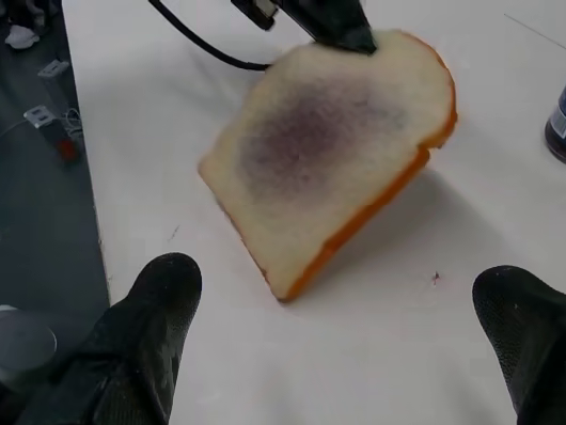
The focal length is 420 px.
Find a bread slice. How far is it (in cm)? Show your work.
Location: (337, 127)
Opposite edges: (237, 228), (420, 42)
Size in pixels = √((420 - 237)² + (228 - 42)²) = 261 px
Actual size ≈ 13.3 cm
Distance from the camera = focal length × actual size / size in pixels = 420 × 13.3 / 261 = 21.4 cm
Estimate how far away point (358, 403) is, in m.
0.185
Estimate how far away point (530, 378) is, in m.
0.078
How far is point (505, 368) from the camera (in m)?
0.090
